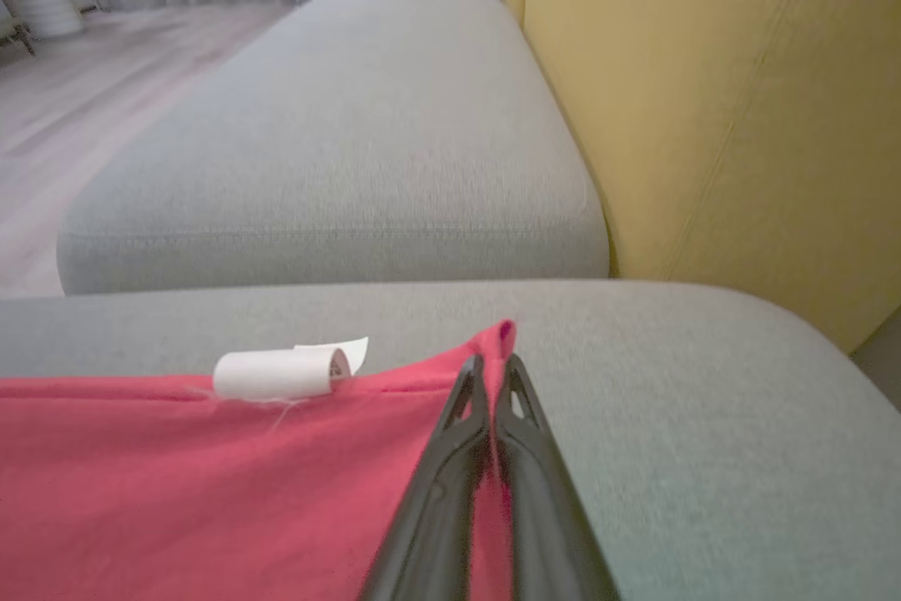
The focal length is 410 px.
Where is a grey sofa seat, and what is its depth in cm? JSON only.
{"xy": [365, 159], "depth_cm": 39.7}
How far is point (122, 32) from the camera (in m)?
2.116
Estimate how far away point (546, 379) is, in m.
0.212
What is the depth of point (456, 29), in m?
0.727
